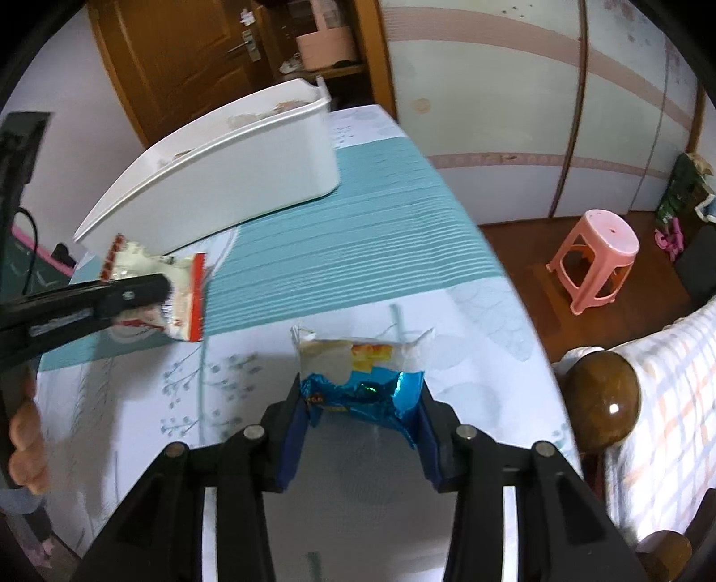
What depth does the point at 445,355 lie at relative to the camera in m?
0.13

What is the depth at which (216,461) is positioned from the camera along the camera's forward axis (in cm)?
6.4

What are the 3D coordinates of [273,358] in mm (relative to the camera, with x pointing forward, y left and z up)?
(148, 48, -28)

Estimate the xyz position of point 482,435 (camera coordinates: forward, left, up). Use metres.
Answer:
(0.070, -0.037, -0.038)

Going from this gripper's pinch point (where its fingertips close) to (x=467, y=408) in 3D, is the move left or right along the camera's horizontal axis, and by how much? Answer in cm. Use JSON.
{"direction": "right", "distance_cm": 5.1}

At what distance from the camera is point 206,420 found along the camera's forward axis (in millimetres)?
133

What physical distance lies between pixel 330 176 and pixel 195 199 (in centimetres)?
11.9

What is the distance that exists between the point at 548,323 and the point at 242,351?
0.98 metres

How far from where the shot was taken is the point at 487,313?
0.14 m

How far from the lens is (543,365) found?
120 mm

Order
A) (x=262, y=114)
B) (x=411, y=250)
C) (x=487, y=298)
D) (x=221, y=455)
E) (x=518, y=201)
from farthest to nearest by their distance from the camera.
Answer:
(x=518, y=201) > (x=262, y=114) > (x=411, y=250) > (x=487, y=298) > (x=221, y=455)

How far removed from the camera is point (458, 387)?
4.87 inches

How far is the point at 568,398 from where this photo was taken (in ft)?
0.67

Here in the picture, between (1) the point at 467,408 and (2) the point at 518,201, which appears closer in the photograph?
(1) the point at 467,408

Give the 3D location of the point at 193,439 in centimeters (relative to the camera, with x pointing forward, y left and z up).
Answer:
(12.7, 9.8, -7.8)

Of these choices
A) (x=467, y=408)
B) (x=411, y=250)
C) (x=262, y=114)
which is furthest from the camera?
(x=262, y=114)

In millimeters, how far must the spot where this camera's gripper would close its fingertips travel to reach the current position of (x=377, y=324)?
36

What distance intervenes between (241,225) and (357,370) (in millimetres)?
199

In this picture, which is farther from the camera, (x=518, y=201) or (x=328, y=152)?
(x=518, y=201)

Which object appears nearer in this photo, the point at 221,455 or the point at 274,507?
the point at 221,455

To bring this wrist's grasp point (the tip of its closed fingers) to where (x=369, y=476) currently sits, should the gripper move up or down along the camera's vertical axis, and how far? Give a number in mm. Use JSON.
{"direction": "down", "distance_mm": 40}

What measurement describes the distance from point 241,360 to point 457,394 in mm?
122

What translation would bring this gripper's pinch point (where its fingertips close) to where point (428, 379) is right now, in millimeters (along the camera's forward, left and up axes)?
(-1, -33, 2)

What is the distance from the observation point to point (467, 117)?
0.67 metres

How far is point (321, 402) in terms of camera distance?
95mm

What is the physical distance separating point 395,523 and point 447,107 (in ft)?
3.09

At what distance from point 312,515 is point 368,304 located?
0.387 feet
